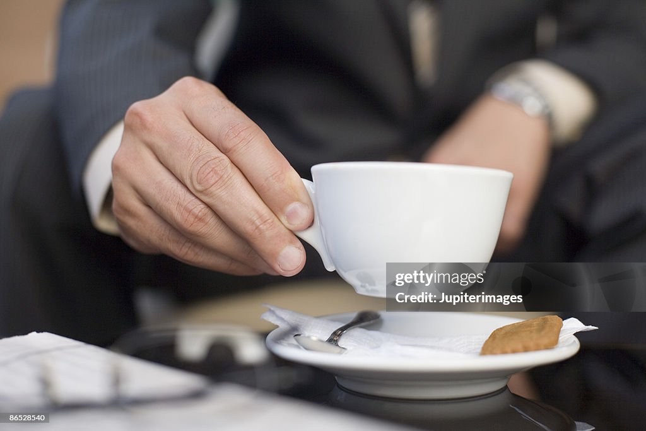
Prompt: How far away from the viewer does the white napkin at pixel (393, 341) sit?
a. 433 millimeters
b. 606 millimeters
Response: a.

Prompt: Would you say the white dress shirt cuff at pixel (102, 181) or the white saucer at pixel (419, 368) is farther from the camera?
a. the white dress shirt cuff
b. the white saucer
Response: a.

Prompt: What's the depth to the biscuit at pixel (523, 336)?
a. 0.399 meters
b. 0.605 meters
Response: a.

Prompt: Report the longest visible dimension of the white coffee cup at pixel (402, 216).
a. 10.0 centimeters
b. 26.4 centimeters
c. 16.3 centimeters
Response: a.

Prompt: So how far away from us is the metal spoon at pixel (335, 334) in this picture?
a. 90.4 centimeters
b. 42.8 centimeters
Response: b.

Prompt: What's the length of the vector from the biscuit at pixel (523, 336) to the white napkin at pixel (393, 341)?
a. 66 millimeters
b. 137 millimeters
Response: a.

